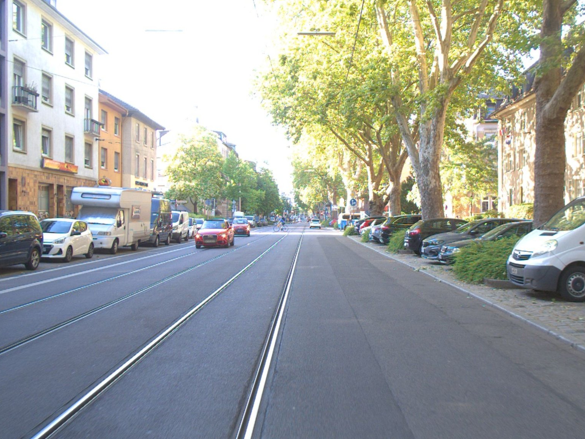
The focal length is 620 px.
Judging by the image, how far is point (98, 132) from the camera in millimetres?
47129

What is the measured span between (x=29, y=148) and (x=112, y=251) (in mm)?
11560

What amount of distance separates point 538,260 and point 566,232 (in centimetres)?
70

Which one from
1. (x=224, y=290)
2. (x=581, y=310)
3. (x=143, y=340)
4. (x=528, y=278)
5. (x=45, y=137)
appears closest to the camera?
(x=143, y=340)

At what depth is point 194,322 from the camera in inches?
361

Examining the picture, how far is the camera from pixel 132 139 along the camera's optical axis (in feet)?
175

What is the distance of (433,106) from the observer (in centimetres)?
2552

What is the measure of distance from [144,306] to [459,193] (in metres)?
63.9

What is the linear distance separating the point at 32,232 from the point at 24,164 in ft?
57.3

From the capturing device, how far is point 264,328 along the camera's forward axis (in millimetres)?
8608

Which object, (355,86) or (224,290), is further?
(355,86)

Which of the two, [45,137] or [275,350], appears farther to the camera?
[45,137]

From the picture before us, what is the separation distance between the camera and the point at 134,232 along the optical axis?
30241 millimetres

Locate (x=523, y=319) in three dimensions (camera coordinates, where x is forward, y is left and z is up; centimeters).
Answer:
(975, -372, -153)

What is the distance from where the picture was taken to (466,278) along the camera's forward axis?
14890mm

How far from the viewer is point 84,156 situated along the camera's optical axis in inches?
1744

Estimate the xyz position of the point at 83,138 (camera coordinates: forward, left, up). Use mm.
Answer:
(44154, 14738, 5479)

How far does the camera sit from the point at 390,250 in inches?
1157

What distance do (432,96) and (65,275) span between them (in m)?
16.4

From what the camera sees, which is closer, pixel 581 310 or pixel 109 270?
pixel 581 310

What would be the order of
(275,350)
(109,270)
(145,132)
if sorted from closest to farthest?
(275,350), (109,270), (145,132)

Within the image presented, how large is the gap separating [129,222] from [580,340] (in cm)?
2434

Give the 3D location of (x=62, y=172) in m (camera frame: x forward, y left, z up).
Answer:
(40.02, 14.71, 2.84)
